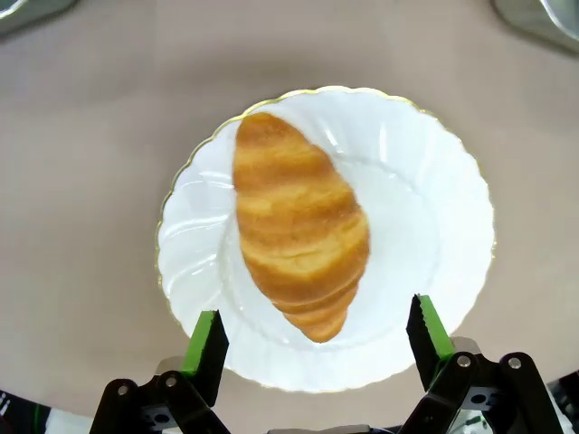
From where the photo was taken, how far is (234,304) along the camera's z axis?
0.709 feet

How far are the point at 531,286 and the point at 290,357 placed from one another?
22.3 cm

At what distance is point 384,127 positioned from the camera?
0.17 m

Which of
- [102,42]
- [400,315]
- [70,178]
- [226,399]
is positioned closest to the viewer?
[102,42]

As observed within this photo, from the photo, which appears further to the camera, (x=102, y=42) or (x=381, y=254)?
(x=381, y=254)

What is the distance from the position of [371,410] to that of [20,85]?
0.41 metres

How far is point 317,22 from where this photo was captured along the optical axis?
0.515ft

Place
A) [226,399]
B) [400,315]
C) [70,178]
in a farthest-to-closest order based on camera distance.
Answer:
[226,399] > [400,315] > [70,178]

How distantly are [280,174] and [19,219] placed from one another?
0.21m

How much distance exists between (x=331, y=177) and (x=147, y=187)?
0.11 meters

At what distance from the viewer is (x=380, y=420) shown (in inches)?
11.81

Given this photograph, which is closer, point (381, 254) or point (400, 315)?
point (381, 254)

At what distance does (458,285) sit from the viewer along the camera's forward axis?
215 millimetres

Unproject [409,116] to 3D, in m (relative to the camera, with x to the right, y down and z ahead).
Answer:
(0.065, -0.058, 0.165)

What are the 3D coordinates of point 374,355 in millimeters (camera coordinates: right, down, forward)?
(67, 106, 240)

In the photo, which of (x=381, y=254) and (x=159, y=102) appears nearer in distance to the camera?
(x=159, y=102)

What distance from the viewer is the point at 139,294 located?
220mm

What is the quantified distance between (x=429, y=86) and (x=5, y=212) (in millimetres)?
316

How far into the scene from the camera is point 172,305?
0.678 feet

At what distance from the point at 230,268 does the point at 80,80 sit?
0.508 feet

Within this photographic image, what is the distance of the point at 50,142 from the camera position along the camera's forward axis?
17.2 cm

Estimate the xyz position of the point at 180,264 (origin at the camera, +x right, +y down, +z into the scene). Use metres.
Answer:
(-0.069, 0.027, 0.198)

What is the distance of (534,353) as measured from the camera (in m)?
0.28
